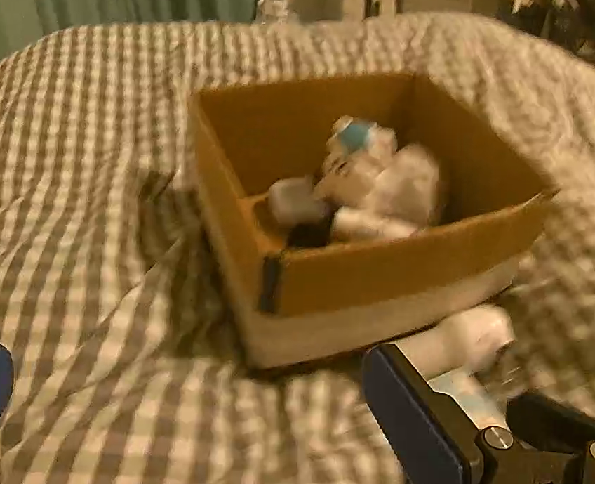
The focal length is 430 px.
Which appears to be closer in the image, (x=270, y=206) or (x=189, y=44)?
(x=270, y=206)

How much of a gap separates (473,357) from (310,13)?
2235 millimetres

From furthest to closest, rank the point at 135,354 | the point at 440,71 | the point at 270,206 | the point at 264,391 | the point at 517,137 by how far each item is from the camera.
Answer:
the point at 440,71
the point at 517,137
the point at 270,206
the point at 264,391
the point at 135,354

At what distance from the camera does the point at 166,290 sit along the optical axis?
0.232 m

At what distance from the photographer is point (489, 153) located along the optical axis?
0.311 meters

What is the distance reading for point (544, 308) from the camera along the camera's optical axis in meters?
0.264

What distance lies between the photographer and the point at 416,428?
8.8 centimetres

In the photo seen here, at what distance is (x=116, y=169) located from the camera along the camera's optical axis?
0.316 metres

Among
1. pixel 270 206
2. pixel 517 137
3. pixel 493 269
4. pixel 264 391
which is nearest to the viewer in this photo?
pixel 264 391

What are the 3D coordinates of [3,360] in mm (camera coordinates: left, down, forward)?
(69, 30, 84)

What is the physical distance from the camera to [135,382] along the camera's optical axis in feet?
0.587

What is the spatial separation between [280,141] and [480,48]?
33.5 cm

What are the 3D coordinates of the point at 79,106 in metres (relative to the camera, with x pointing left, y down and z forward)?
(0.208, -0.134, 0.369)

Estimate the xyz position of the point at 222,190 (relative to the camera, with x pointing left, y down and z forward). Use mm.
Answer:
(42, -29, 238)

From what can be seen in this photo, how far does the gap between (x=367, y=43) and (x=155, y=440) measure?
1.628ft

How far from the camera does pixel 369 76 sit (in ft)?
1.150

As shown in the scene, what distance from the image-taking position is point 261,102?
0.326 meters

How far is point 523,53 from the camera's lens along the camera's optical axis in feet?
1.599

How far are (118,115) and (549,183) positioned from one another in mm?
382

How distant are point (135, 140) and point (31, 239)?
15.7 centimetres

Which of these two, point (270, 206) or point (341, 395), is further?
point (270, 206)

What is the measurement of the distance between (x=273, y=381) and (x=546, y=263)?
0.752 feet

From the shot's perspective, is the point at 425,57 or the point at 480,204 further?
the point at 425,57
